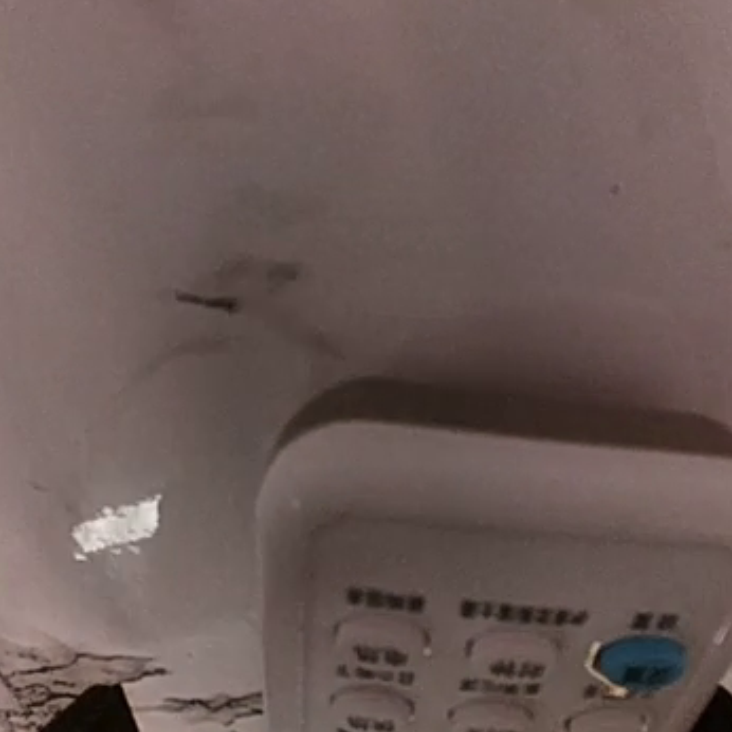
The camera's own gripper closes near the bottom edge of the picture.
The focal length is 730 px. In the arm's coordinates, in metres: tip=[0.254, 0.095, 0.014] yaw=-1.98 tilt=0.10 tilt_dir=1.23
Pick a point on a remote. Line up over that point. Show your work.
Remote: at (517, 591)
Where the gripper would land: (397, 720)
Gap right in the picture ~ 0.012 m
Gap up in the picture ~ 0.043 m
Picture right, in the arm's axes = (cos(yaw), sin(yaw)) = (cos(-1.98), sin(-1.98)) = (-0.398, -0.917)
Picture up, in the arm's axes = (-sin(yaw), cos(yaw)) = (0.917, -0.398)
Move = gap right * picture right + gap up * picture up = 0.012 * (-0.398, -0.917) + 0.043 * (0.917, -0.398) = (0.035, -0.028) m
Target = tip + move = (0.254, 0.095) + (0.035, -0.028) = (0.289, 0.067) m
Distance to move = sqrt(0.035**2 + (-0.028)**2) = 0.045 m
Lined up before moving (within 0.02 m)? 0.045 >= 0.02, so no
